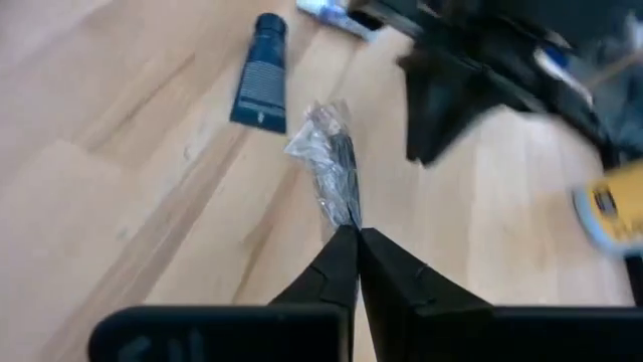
how far point (142, 231) from point (285, 89)
A. 295 mm B. 155 mm
B
Does the camera see point (180, 163) from a shorter distance than point (450, 251)?
A. No B. Yes
B
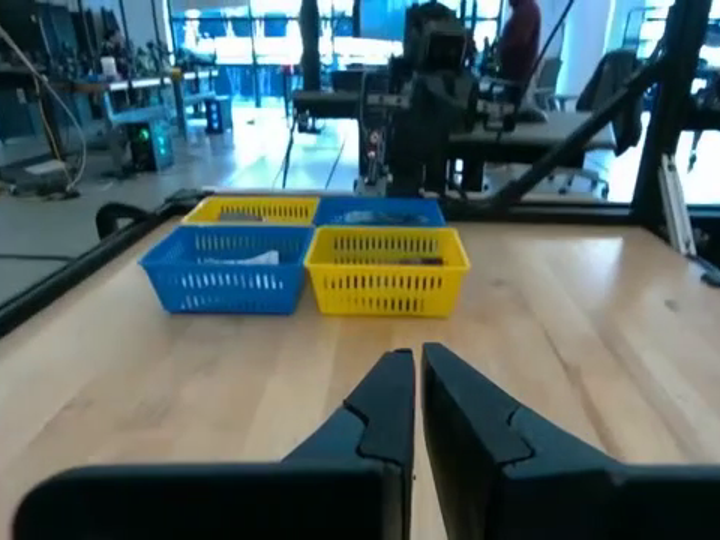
how far point (3, 227) from point (239, 426)
A. 3733 mm B. 2108 mm
A
Does the camera see point (239, 426) from a shorter distance than point (480, 221)?
A. No B. Yes
B
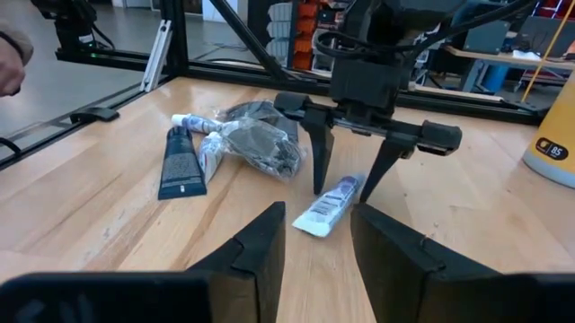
how far point (329, 303) from point (421, 211)
A. 504 mm B. 279 mm C. 154 mm D. 911 mm
C
Does the camera see point (329, 303) from a shorter distance than point (402, 283)?
A. No B. Yes
A
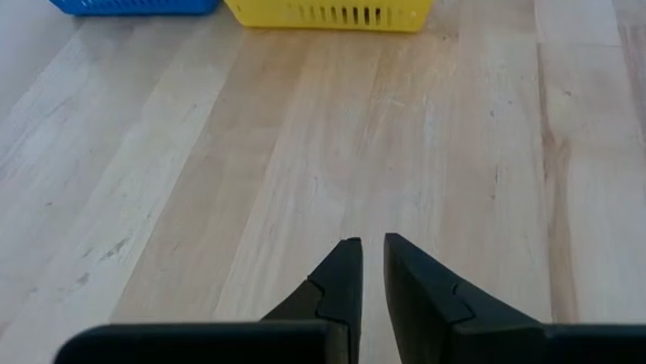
how far point (489, 125) from point (105, 154)
A. 424 mm B. 815 mm C. 1566 mm D. 220 mm
D
Does the camera see point (489, 125) from a shorter distance than point (396, 52)?
A. Yes B. No
A
